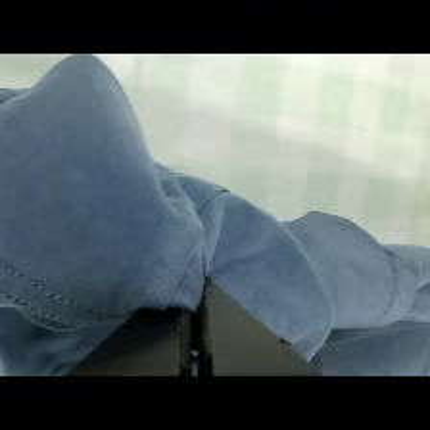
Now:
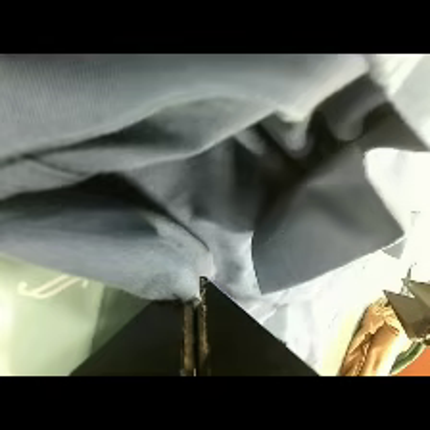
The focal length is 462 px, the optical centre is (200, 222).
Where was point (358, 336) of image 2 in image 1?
out of view
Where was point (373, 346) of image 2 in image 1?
out of view
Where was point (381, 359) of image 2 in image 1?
out of view
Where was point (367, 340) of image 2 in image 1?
out of view
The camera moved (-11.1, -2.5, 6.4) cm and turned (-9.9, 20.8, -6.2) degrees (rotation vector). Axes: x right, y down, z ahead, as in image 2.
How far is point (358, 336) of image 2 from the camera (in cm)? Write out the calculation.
Match in image 1: out of view, so can't triangulate
Estimated depth ≈ 70.4 cm
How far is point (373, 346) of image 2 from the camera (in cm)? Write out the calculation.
Match in image 1: out of view, so can't triangulate
Estimated depth ≈ 71.1 cm
